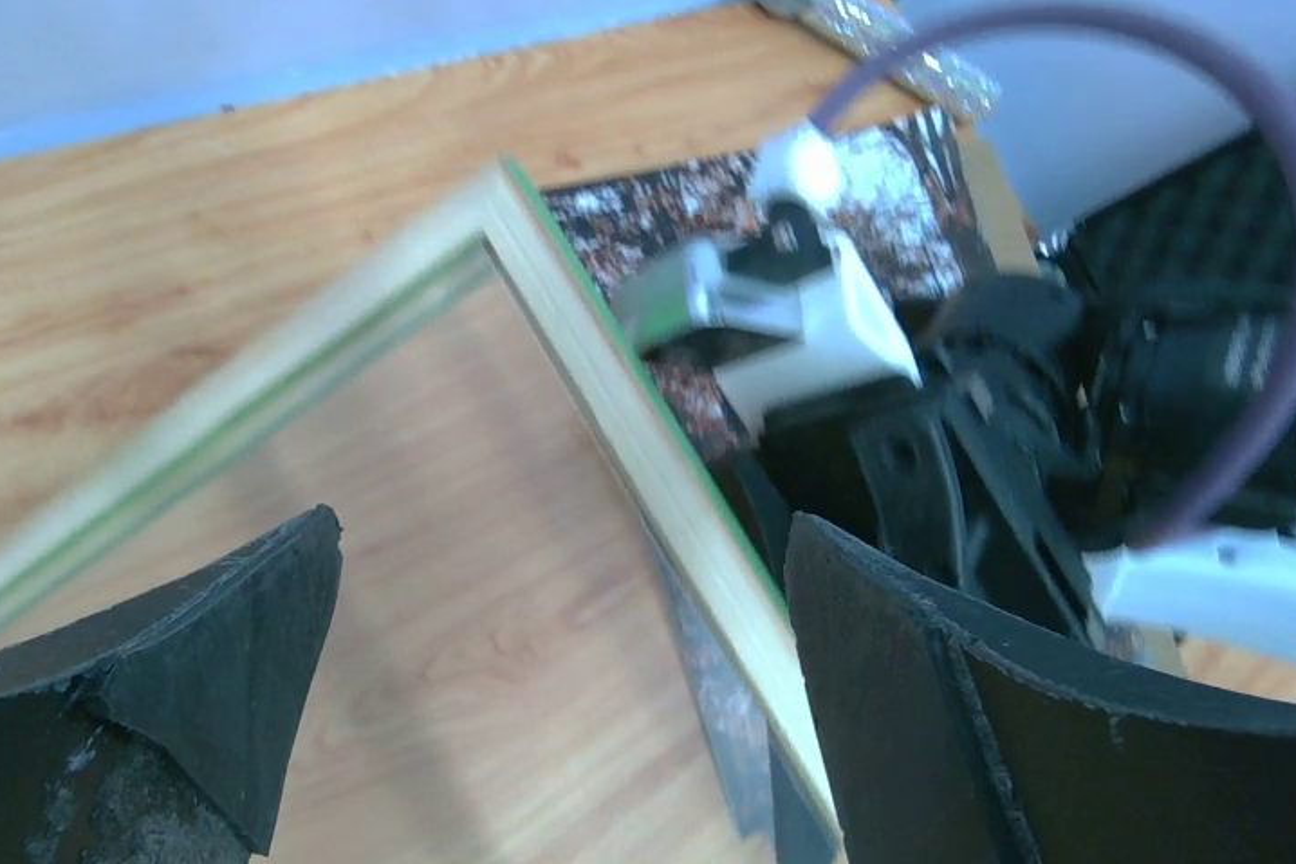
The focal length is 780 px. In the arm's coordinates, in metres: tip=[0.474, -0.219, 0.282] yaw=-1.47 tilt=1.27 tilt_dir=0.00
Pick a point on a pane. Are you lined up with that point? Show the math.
Pane: pixel (502, 745)
Going straight down, the gripper lands at: (386, 654)
Error right in the image ≈ 0.061 m
Error up in the image ≈ -0.041 m
Image right, in the arm's axes = (cos(yaw), sin(yaw)) = (cos(-1.47), sin(-1.47)) = (0.101, -0.995)
Image up, in the arm's axes = (-sin(yaw), cos(yaw)) = (0.995, 0.101)
Move = error right × image right + error up × image up = 0.061 × (0.101, -0.995) + (-0.041) × (0.995, 0.101) = (-0.035, -0.065) m
New position = tip + move = (0.474, -0.219) + (-0.035, -0.065) = (0.439, -0.284) m
Distance to move = √((-0.035)² + (-0.065)²) = 0.074 m
Lined up (within 0.02 m)? 0.074 ≥ 0.02, so no
